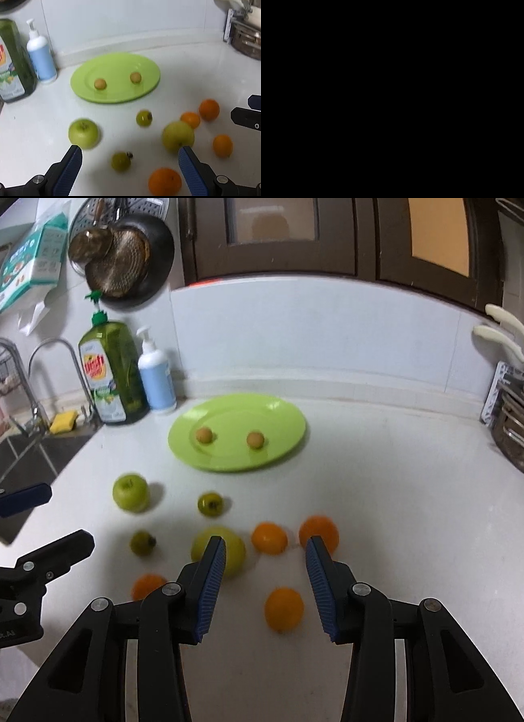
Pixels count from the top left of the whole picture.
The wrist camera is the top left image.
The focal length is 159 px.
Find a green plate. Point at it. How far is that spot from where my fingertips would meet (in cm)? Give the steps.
Where the fingertips would meet: pixel (129, 147), depth ≈ 13.1 cm
Green plate: pixel (147, 67), depth ≈ 40.5 cm
Ahead = object depth − fingertip depth = 40.5 − 13.1 = 27.4 cm
Right of the fingertips ≈ 4.6 cm
Down from the fingertips ≈ -13.5 cm
Distance = √(ahead² + right² + down²) = √(27.4² + 4.6² + (-13.5)²) = 30.9 cm
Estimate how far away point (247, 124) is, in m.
0.126
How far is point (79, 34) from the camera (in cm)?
43.5
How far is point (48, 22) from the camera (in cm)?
37.3
